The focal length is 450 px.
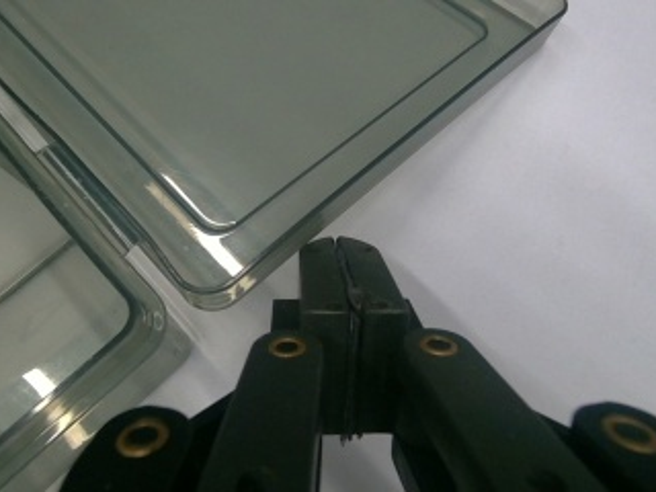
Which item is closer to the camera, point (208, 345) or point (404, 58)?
point (208, 345)

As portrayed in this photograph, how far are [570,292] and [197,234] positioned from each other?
9.6 cm

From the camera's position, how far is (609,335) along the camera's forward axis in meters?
0.110

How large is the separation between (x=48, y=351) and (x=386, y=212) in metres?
0.094

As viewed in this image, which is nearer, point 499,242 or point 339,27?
point 499,242

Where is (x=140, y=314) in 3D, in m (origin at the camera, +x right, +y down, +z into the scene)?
(-0.030, 0.011, 0.068)

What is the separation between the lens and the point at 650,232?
120mm

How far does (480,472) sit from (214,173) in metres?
0.100

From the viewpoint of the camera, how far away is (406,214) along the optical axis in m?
0.122

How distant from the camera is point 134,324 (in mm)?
68

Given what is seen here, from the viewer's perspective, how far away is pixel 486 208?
122 mm

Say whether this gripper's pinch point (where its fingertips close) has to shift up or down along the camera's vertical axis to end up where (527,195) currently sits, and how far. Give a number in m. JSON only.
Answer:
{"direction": "up", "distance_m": 0.020}

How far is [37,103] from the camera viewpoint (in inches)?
5.13

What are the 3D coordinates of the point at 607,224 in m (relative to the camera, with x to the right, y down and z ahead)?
(0.072, -0.006, 0.120)

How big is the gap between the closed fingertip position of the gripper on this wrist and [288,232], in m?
0.015

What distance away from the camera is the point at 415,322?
8.2cm

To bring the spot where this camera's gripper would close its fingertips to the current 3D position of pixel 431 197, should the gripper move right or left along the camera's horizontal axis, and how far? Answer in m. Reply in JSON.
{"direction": "right", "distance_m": 0.027}

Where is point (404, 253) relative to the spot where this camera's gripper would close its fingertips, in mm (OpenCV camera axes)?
(19, -5, 6)

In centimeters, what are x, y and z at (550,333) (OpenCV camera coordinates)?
(5.3, 2.1, 11.1)

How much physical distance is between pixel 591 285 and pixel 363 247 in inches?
2.23

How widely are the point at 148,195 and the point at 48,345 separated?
1.82 inches

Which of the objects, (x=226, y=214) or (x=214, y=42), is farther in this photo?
(x=214, y=42)

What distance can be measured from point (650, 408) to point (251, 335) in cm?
9.3

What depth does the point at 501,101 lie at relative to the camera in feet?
0.441

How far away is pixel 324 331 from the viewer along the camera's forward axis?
7.7cm
